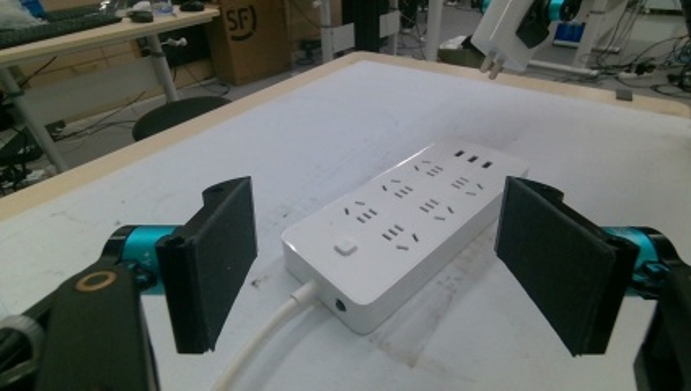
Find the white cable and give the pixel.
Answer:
[261, 334]

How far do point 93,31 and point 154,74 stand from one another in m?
0.557

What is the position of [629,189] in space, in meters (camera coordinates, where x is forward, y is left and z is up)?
(0.326, -0.264, 0.005)

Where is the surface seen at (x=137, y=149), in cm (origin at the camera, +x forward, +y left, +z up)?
(45.0, 26.7, 6.0)

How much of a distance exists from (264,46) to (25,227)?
2590 millimetres

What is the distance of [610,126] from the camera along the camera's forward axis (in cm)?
43.0

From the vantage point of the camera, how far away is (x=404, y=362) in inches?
7.97

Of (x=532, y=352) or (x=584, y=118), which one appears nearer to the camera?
(x=532, y=352)

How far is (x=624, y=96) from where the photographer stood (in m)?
0.528

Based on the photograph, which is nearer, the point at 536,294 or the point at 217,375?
the point at 536,294

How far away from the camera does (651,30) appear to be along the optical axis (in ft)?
9.182

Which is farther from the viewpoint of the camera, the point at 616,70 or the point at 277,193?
the point at 616,70

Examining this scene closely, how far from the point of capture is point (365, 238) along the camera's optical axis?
24.3 centimetres

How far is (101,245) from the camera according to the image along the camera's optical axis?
290mm

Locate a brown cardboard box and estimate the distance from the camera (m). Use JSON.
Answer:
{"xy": [261, 36], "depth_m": 2.566}

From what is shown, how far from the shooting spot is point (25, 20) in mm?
1234

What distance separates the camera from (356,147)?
0.405 meters

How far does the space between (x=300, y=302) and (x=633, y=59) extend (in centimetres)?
353.9

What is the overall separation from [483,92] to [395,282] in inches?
16.43
